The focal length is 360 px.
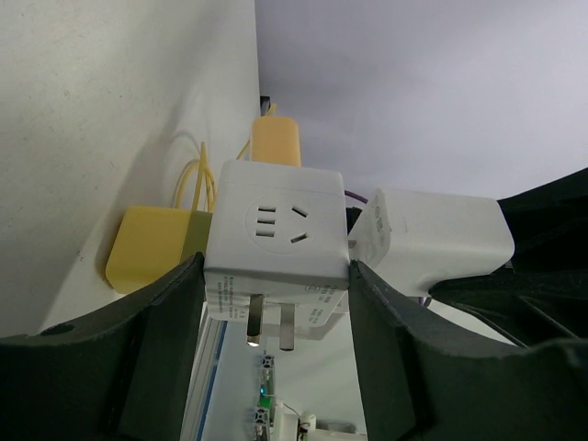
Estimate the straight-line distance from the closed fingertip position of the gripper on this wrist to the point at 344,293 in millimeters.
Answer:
30

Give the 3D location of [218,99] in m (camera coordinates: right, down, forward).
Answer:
(-0.070, -0.116, 0.336)

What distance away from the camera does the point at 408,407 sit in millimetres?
69

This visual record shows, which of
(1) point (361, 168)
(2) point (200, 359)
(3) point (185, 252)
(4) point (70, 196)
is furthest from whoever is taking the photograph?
(1) point (361, 168)

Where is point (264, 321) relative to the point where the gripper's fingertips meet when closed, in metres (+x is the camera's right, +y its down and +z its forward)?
(-0.008, 0.029, 0.022)

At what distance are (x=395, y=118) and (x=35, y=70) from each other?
2.104 feet

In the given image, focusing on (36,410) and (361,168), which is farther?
(361,168)

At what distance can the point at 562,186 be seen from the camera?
0.579 ft

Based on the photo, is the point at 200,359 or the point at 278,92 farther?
the point at 278,92

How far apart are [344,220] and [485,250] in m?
0.058

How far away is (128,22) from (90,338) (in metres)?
0.164

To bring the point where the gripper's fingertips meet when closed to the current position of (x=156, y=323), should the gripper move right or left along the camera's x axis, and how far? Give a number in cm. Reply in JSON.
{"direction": "left", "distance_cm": 2.9}

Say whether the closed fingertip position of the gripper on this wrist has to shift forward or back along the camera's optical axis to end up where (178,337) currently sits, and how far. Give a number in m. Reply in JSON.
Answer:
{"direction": "back", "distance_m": 0.041}

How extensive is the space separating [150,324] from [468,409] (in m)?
0.069

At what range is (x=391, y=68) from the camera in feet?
2.000

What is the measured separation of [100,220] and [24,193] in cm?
4.5

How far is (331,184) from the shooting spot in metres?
0.166

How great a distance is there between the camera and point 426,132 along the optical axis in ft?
2.272

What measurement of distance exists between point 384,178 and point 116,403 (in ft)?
2.489

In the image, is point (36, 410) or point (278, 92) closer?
point (36, 410)

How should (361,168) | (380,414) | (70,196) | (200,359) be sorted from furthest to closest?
(361,168)
(200,359)
(70,196)
(380,414)

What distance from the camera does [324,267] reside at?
0.467ft

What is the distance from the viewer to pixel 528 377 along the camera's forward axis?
40mm

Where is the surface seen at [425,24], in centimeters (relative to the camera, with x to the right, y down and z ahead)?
(20.8, -31.0, 55.6)

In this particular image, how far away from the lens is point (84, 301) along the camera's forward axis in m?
0.153

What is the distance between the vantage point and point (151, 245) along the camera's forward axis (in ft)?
0.554

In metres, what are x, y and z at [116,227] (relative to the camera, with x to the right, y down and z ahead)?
(-0.086, 0.002, 0.175)
